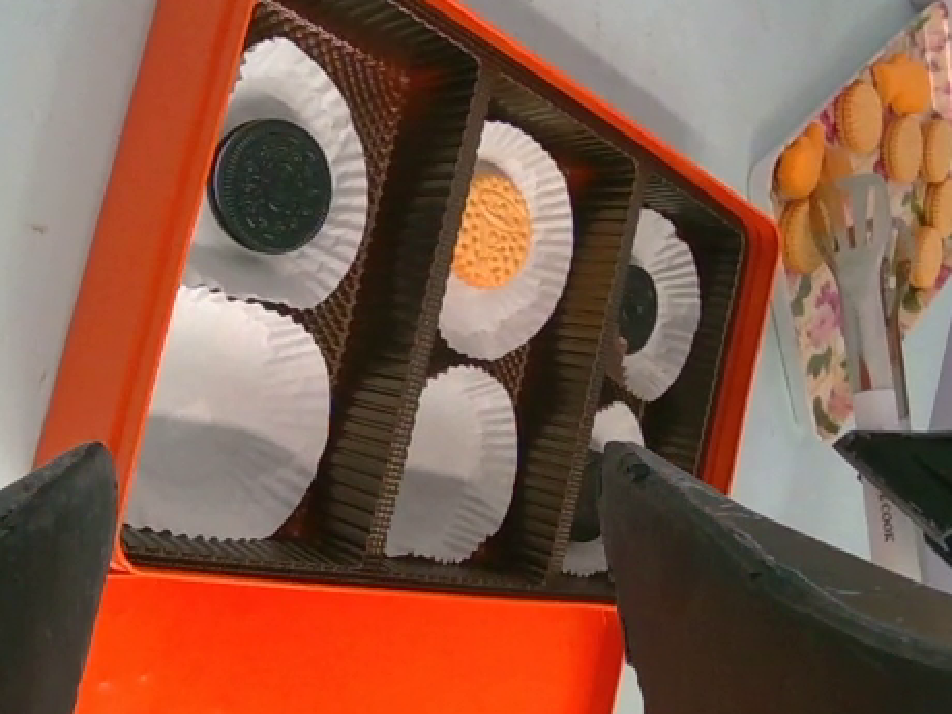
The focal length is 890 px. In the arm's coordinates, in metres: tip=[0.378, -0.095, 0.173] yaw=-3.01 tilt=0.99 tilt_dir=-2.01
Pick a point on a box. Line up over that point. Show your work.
Box: pixel (168, 166)
Going straight down, the gripper lands at: (28, 375)
Offset right in the image ≈ 0.028 m
Offset up in the image ≈ 0.061 m
Image right, in the arm's axes = (cos(yaw), sin(yaw)) = (cos(-3.01), sin(-3.01)) = (-0.991, -0.131)
Image up, in the arm's axes = (-sin(yaw), cos(yaw)) = (0.131, -0.991)
Move = offset right · image right + offset up · image up = 0.028 · (-0.991, -0.131) + 0.061 · (0.131, -0.991) = (-0.020, -0.064) m
Target = tip + move = (0.378, -0.095) + (-0.020, -0.064) = (0.358, -0.159) m
Length of the move = √((-0.020)² + (-0.064)²) = 0.067 m
Lined up to begin with (within 0.02 m)? 0.067 ≥ 0.02, so no
